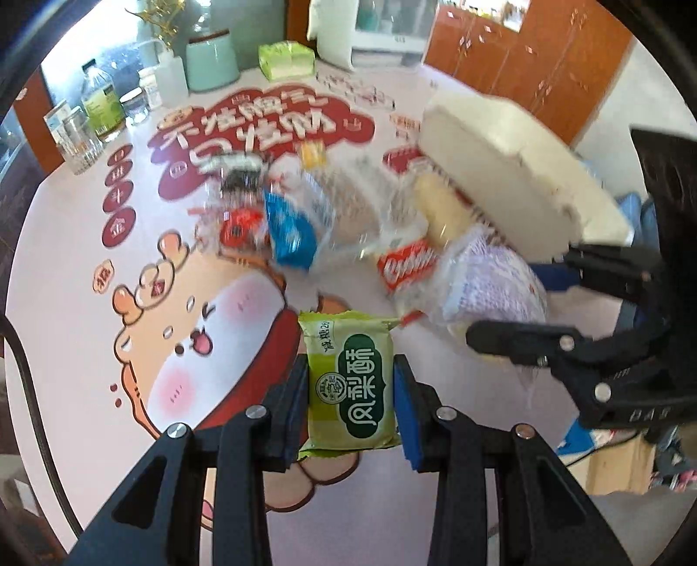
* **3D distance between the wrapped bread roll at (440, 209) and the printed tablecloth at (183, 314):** 0.250 m
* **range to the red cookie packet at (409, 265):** 0.221 m
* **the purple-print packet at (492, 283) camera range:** 0.112 m
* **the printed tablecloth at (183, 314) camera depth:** 0.195 m
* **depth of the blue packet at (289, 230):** 0.197 m
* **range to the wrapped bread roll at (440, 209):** 0.234 m
